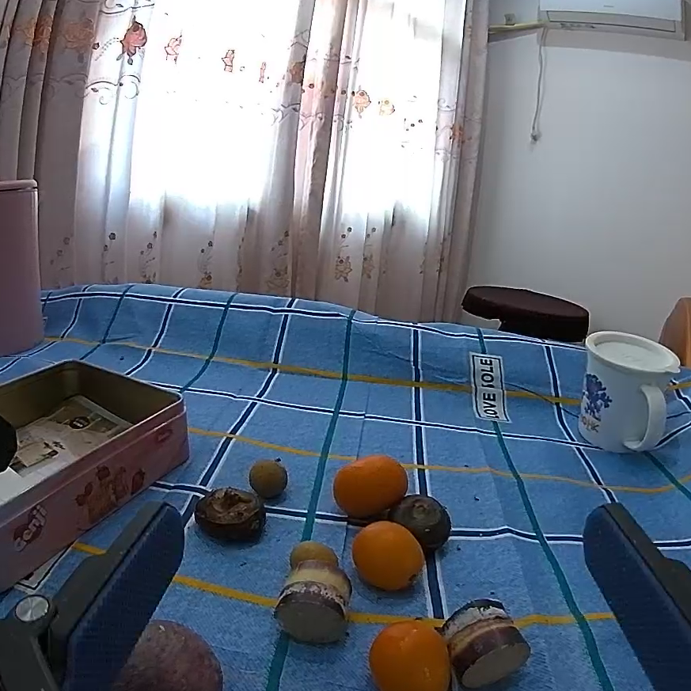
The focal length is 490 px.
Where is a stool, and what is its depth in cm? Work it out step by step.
Pixel: (523, 311)
Opposite edges: (463, 300), (589, 324)
Span in the image = sqrt((589 - 463)^2 + (324 - 300)^2) = 128 px
True span ≈ 58.6 cm
Distance from the camera = focal length * true span / span in the image = 490 * 58.6 / 128 = 224.3 cm
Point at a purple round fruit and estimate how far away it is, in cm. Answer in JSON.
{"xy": [167, 690], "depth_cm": 13.0}
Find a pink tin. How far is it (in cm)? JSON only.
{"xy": [0, 533], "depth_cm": 17.9}
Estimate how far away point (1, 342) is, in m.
0.460
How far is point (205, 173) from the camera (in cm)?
130.8
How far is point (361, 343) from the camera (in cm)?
53.6
